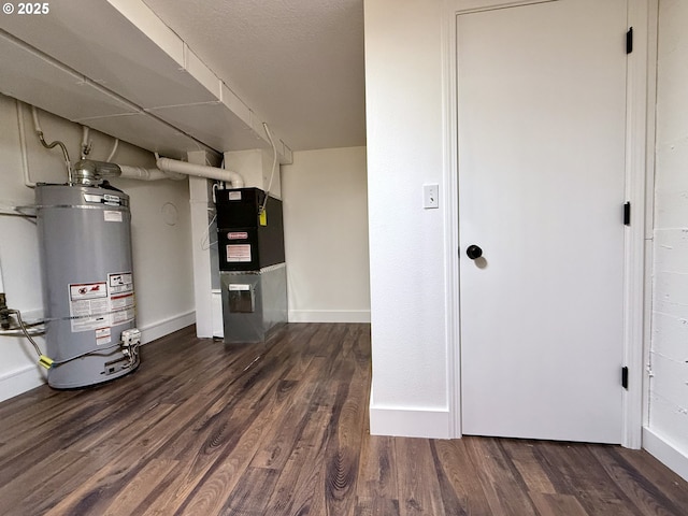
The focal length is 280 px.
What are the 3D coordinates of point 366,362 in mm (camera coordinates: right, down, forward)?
(181, 860, 2293)

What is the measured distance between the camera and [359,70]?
6.39ft

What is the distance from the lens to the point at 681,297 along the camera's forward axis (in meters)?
1.12

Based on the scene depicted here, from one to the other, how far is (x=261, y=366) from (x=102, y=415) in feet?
3.27

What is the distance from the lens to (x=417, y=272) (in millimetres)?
1374

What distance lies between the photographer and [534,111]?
1282 millimetres

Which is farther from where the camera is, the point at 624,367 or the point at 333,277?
the point at 333,277

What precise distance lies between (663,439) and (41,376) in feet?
12.1

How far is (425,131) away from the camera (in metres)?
1.33

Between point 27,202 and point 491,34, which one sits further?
point 27,202

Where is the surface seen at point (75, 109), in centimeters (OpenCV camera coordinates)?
(-195, -108, 203)

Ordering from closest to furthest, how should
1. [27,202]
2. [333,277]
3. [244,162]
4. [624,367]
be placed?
[624,367]
[27,202]
[244,162]
[333,277]

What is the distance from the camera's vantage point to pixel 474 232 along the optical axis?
1.35 metres

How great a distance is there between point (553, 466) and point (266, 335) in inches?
98.2

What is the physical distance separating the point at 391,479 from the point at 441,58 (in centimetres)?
185

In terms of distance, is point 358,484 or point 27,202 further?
point 27,202

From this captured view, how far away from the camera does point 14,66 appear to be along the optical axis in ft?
5.00

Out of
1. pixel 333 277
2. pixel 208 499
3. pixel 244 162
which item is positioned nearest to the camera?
pixel 208 499

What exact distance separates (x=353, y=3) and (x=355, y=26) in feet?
0.46

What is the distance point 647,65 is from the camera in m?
1.19

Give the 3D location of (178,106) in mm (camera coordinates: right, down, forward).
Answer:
(-1227, -1123, 2076)

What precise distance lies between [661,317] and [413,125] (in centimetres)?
137

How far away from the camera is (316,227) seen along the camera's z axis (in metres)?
3.65
